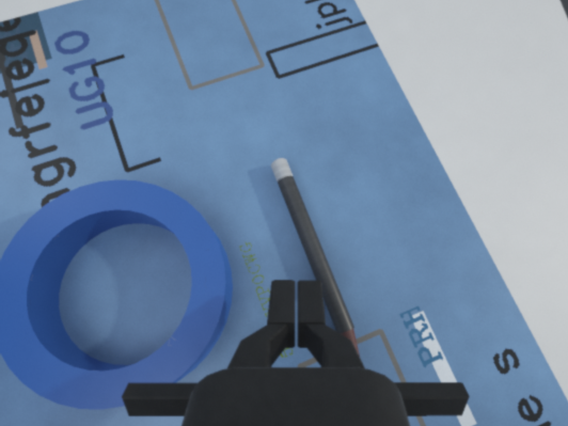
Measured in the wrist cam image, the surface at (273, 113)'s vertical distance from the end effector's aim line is 2.4 in up.
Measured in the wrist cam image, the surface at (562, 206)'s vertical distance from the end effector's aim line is 0.5 in up.
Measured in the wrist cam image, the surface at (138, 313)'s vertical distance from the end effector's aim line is 1.1 in down.
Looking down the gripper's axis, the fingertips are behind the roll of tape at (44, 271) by 0.7 in.
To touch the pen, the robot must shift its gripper 0.4 in to the right, 0.0 in up and 1.4 in forward.
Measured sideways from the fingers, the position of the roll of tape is 4.9 in to the left.
